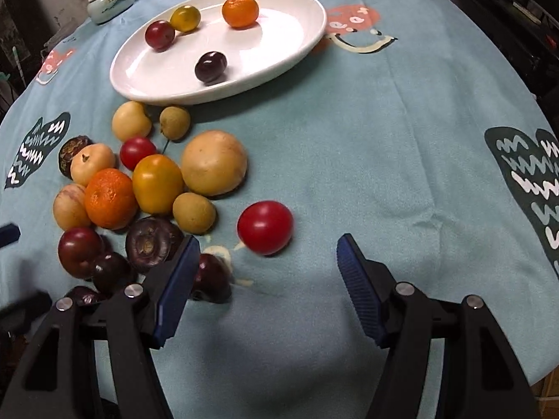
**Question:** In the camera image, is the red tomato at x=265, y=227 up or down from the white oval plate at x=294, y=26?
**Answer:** Down

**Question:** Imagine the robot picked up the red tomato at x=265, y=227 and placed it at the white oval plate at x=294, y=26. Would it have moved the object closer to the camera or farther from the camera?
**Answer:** Farther

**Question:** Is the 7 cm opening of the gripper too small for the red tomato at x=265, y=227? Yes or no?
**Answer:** No

